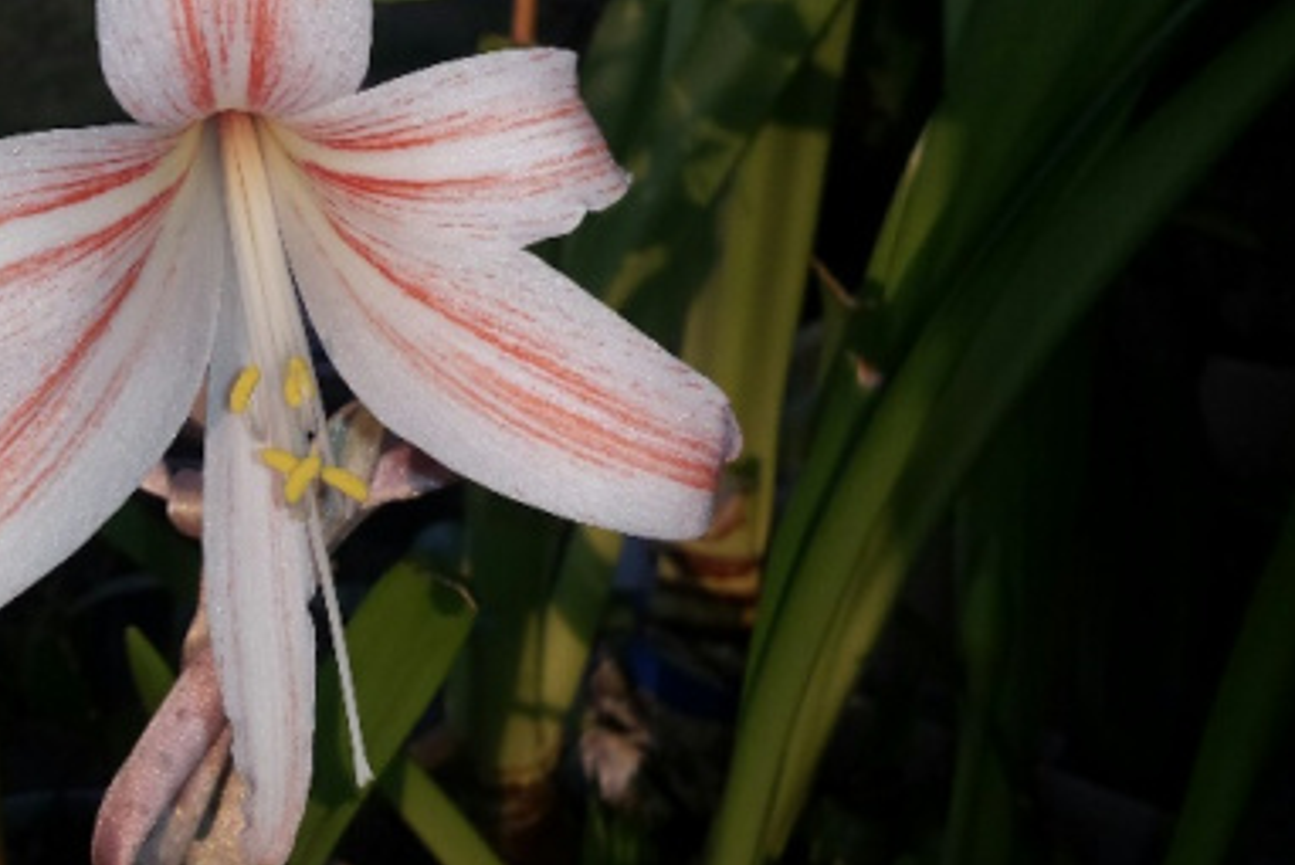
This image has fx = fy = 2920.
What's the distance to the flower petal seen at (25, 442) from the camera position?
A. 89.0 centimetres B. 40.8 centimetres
B

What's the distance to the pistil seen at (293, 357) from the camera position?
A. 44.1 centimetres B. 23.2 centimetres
A

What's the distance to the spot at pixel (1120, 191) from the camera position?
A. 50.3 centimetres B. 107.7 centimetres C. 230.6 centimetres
A

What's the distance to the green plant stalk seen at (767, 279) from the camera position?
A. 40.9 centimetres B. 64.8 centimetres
B

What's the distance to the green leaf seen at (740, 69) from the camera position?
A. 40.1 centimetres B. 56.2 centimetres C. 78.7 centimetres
B

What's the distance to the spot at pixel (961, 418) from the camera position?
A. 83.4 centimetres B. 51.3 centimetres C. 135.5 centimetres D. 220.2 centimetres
B

